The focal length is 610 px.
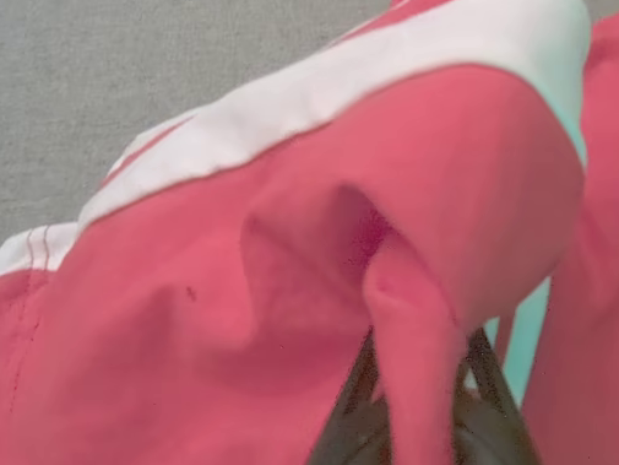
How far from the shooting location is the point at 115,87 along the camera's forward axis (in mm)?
261

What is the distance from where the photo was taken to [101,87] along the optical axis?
0.263m

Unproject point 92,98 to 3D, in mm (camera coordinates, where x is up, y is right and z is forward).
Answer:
(52, -84, 260)

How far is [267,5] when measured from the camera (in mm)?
279

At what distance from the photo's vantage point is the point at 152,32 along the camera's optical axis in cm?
28.0

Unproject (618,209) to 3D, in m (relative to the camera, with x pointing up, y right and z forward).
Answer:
(0.007, 0.086, 0.158)

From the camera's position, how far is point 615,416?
14.8cm

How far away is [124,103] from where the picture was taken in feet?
0.836

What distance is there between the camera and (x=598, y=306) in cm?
15.2

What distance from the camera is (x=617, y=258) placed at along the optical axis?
0.508 ft

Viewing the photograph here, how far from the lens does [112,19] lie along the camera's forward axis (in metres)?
0.292

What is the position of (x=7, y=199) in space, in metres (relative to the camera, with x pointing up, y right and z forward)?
(0.011, -0.105, 0.236)
